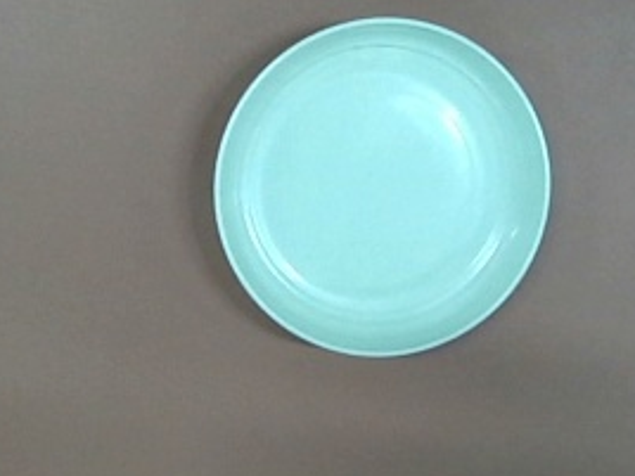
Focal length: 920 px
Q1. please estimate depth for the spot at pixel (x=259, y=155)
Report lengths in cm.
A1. 54.0

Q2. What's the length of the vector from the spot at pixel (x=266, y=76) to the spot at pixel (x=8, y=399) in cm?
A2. 25.1

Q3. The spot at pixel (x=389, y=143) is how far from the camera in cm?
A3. 55.1

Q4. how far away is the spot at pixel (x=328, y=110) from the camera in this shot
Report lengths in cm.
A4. 54.3

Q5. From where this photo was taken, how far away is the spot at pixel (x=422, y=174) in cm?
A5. 55.6

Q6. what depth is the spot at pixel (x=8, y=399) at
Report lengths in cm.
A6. 55.4

